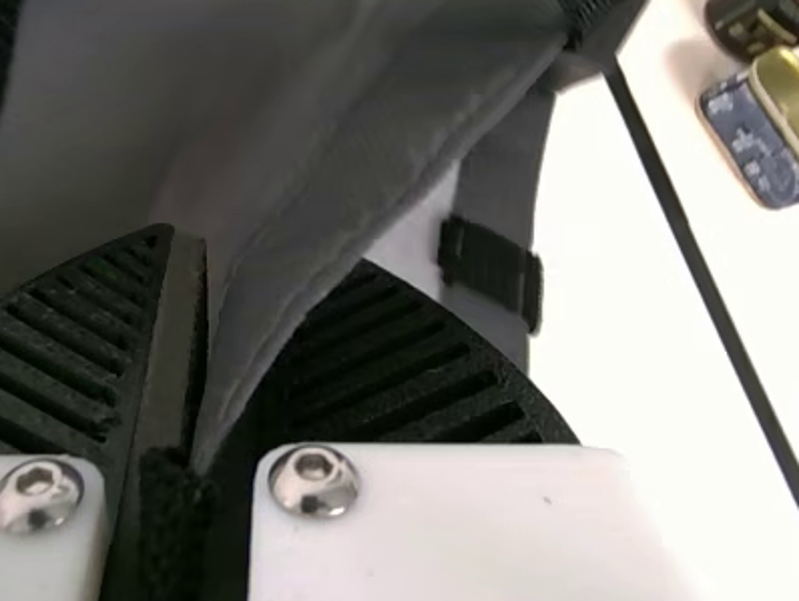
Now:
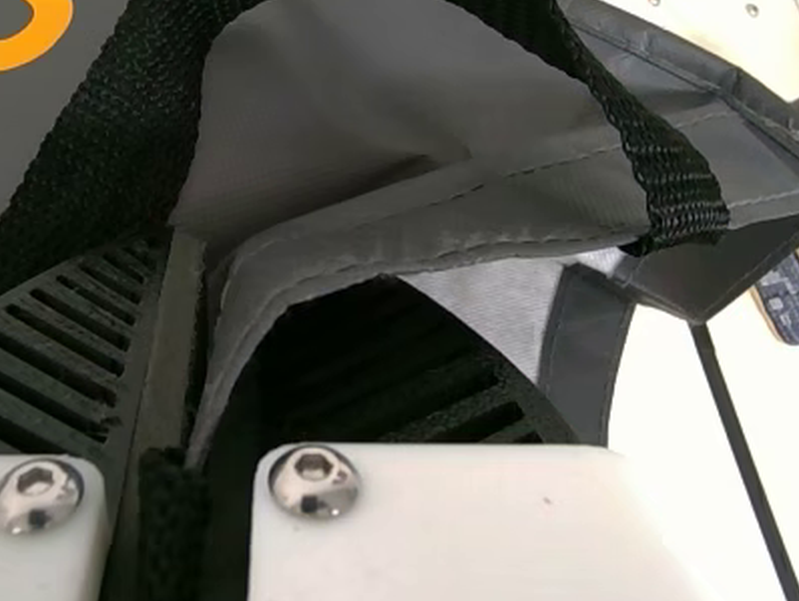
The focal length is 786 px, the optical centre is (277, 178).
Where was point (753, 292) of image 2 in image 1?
[727, 155]
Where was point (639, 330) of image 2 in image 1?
[602, 207]
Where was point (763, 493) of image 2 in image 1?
[749, 360]
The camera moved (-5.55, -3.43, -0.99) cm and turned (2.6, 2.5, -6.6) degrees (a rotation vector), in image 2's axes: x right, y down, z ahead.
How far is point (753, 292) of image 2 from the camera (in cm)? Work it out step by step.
Match in image 1: (727, 155)
Lens distortion: small
With the camera's turn undone = (727, 155) rotated by (-2.6, -2.5, 6.6) degrees = (681, 239)
Shift in x = 681 − 753 = -72 px
Pixels from centre = 681 − 277 = 404 px
Depth = (focal length × move right − pixels from centre × move ahead) ÷ shift = (786 × (-5.55) − 404 × (-0.99)) ÷ (-72) = (-4362.3 − (-399.96)) ÷ (-72) = -3962.34 ÷ (-72) = 55.0 cm
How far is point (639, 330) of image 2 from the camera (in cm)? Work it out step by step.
Match in image 1: (602, 207)
Lens distortion: small
With the camera's turn undone = (602, 207) rotated by (-2.6, -2.5, 6.6) degrees = (556, 277)
Shift in x = 556 − 639 = -83 px
Pixels from centre = 556 − 277 = 279 px
Depth = (focal length × move right − pixels from centre × move ahead) ÷ shift = (786 × (-5.55) − 279 × (-0.99)) ÷ (-83) = (-4362.3 − (-276.21)) ÷ (-83) = -4086.09 ÷ (-83) = 49.2 cm
